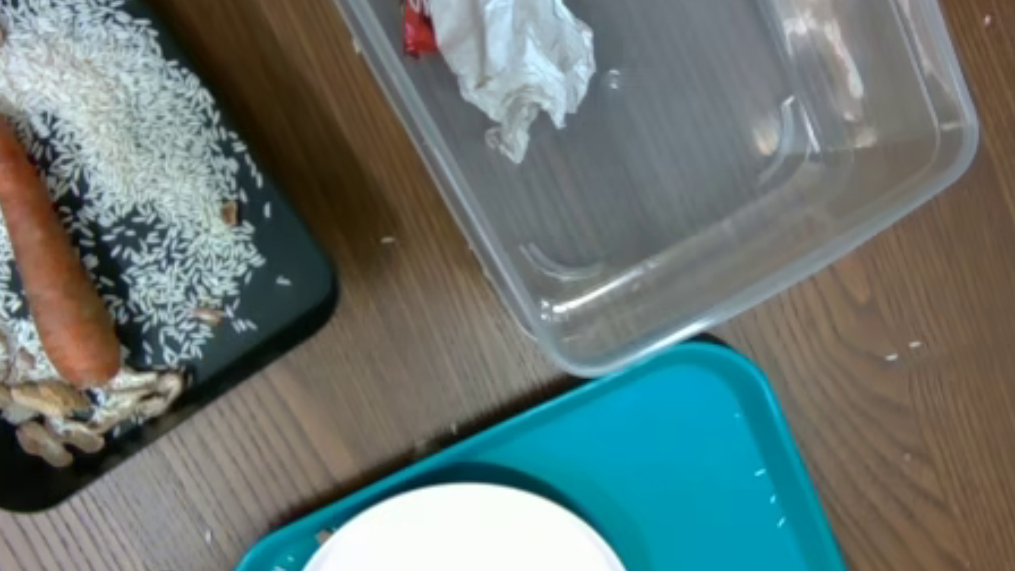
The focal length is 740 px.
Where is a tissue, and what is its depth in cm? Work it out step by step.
Location: (513, 37)
Opposite edges: (445, 59), (590, 33)
Apparent span = √((590 - 445)² + (59 - 33)²) = 147 px
Actual span ≈ 6.2 cm
Distance = focal length · actual span / apparent span = 740 · 6.2 / 147 = 31.2 cm
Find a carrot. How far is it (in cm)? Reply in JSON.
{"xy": [69, 311], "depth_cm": 31.8}
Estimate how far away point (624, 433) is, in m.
0.39
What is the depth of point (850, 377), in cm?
40.1
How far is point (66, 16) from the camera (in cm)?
31.7
